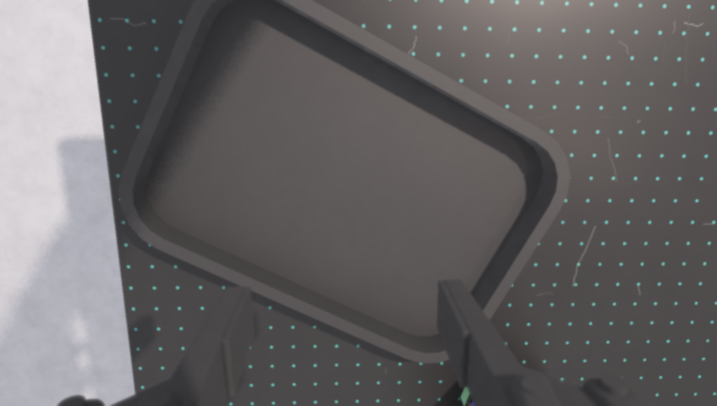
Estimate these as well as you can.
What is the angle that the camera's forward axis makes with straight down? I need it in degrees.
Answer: 15°
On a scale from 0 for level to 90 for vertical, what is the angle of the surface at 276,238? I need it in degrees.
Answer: 0°
